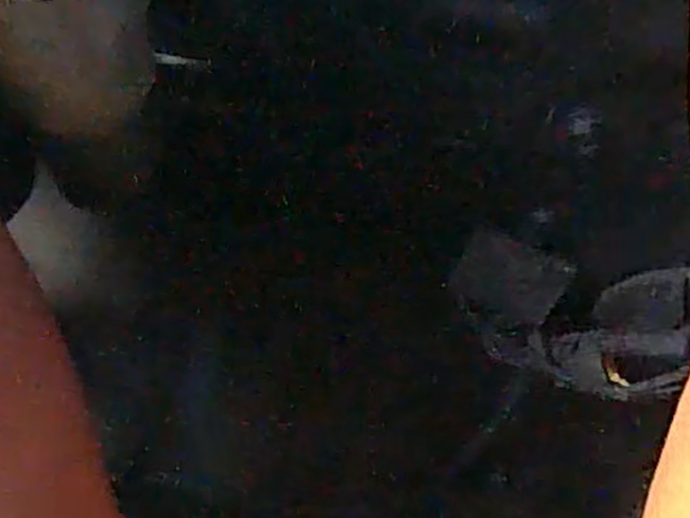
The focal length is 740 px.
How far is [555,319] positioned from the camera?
1.068 feet

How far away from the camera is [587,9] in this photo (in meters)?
0.286

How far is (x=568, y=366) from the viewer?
0.326m

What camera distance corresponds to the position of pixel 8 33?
0.723 ft

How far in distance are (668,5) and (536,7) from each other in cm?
4.4

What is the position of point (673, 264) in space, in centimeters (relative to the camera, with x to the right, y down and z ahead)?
(12.4, 0.2, 30.6)

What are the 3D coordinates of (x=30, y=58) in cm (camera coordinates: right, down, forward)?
(-10.1, -6.5, 22.7)

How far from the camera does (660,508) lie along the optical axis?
0.220m

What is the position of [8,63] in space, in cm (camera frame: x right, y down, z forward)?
(-10.7, -6.2, 22.4)

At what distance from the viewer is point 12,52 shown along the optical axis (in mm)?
223

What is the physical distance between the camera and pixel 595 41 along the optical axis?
0.289 meters

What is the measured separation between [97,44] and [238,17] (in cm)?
7.1

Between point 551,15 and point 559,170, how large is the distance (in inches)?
2.32

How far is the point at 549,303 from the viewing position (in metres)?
0.324

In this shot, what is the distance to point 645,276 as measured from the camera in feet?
1.020
